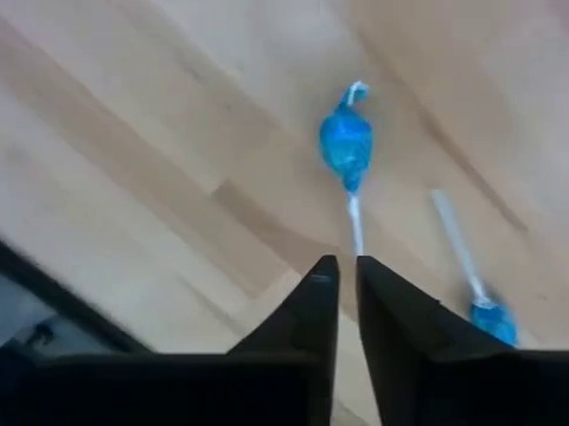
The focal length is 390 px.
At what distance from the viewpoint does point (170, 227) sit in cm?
17.7

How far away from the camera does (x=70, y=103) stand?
0.161 m

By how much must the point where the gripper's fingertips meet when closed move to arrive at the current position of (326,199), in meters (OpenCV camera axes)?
(-0.003, -0.023, 0.046)

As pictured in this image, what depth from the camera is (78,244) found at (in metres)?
0.193

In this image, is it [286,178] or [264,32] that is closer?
[264,32]

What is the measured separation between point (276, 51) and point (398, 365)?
108mm

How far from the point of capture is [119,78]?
0.496ft

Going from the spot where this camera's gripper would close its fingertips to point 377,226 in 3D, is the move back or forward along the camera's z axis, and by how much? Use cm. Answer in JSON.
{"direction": "forward", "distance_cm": 4.6}

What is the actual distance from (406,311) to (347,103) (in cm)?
8.4

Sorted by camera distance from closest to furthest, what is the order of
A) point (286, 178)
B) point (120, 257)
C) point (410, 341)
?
point (410, 341)
point (286, 178)
point (120, 257)

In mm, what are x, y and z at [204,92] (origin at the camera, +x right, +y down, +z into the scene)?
(-29, -45, 146)

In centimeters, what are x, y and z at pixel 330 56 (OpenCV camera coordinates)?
(1.6, -5.4, 13.1)

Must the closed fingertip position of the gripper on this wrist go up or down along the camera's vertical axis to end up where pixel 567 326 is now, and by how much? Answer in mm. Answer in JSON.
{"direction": "down", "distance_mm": 31}

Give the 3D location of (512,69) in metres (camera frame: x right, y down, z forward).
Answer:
(0.075, -0.047, 0.119)

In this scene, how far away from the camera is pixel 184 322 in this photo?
0.202m

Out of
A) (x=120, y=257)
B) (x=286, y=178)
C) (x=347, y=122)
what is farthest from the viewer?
(x=120, y=257)

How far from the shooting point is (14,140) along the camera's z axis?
0.572 feet

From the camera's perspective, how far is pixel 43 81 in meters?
0.159

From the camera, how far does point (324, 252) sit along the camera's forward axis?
0.165 metres

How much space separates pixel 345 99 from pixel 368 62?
0.57 inches

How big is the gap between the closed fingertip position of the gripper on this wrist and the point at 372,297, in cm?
2.3

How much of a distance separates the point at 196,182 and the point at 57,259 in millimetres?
92

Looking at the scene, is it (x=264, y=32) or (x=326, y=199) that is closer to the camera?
(x=264, y=32)

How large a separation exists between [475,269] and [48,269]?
0.674 feet

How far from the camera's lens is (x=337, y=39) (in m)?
0.128

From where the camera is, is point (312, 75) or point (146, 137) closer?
point (312, 75)

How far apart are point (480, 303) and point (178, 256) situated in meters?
0.136
